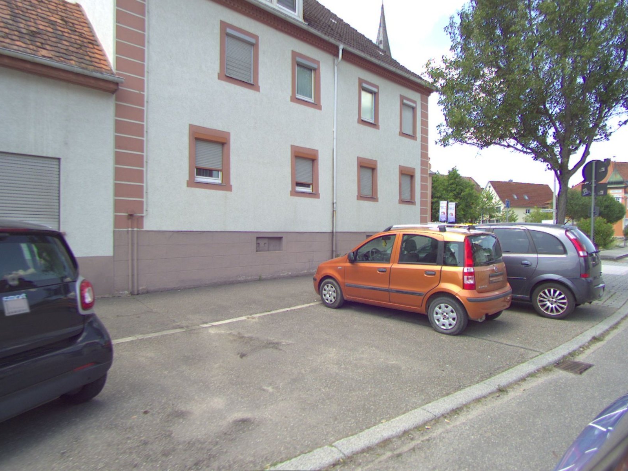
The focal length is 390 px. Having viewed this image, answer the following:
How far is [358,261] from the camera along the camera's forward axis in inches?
275

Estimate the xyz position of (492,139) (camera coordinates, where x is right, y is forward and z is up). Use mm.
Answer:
(4335, 9803, 2268)

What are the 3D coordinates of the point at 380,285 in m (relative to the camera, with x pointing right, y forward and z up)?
(1.10, 6.61, -0.80)

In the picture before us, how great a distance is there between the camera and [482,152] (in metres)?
10.8

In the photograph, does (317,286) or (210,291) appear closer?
(317,286)

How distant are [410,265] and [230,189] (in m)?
5.35

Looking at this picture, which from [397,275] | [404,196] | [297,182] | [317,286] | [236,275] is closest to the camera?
[397,275]

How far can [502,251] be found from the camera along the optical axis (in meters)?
6.36

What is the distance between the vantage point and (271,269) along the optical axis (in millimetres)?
10819

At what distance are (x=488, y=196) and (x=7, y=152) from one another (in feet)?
282

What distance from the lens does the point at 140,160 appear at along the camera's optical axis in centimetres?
823

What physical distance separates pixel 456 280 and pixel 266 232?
19.7ft

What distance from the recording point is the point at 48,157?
7008mm

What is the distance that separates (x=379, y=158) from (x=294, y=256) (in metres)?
5.38

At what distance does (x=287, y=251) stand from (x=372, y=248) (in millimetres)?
4455

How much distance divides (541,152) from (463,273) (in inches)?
242

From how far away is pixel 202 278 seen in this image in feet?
30.5

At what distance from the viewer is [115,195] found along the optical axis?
7891mm

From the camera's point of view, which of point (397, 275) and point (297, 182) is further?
point (297, 182)

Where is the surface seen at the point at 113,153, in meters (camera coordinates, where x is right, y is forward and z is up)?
(-4.18, 7.86, 1.64)

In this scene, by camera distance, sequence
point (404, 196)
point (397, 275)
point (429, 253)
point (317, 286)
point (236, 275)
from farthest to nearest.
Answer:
point (404, 196)
point (236, 275)
point (317, 286)
point (429, 253)
point (397, 275)

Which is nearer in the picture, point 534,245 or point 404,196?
point 534,245

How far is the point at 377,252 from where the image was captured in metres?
7.41
